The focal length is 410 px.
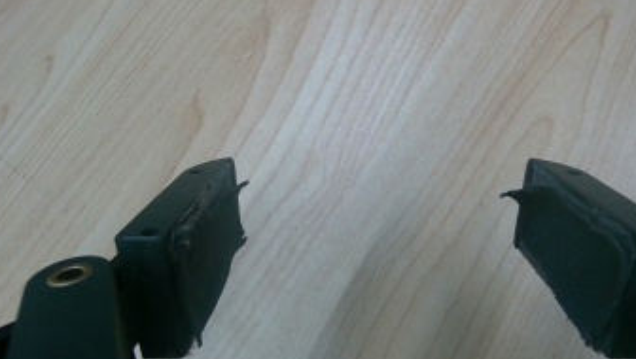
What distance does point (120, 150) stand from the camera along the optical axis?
0.182 metres

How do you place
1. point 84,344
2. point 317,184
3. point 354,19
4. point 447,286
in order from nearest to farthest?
point 84,344 → point 447,286 → point 317,184 → point 354,19

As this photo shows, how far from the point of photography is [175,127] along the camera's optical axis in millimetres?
179

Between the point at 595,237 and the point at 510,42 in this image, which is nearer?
the point at 595,237

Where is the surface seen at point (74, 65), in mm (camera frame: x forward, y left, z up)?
(209, 118, 56)

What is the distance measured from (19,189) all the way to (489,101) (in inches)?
7.87

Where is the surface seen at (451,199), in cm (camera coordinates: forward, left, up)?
(13.8, -4.6, -0.7)

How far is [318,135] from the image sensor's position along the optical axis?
6.32 inches

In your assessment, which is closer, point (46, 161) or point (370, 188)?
point (370, 188)

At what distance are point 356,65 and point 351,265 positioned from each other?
0.082 meters

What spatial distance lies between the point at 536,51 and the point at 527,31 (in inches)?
0.41

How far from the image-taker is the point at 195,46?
0.195 m

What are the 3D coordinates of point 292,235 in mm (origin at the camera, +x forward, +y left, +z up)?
(147, 9, -20)

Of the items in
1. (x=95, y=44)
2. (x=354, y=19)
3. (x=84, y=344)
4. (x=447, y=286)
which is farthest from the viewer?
(x=95, y=44)

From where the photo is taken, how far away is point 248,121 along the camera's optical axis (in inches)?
6.73

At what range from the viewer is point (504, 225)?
0.131 m

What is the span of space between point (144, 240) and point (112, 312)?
1.3 cm

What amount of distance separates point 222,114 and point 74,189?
0.070 metres

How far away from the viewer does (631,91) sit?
0.448 ft

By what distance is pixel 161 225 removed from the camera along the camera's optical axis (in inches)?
3.02

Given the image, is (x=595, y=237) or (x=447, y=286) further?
(x=447, y=286)

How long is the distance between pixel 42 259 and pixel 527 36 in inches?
8.31

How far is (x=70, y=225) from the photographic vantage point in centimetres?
17.3
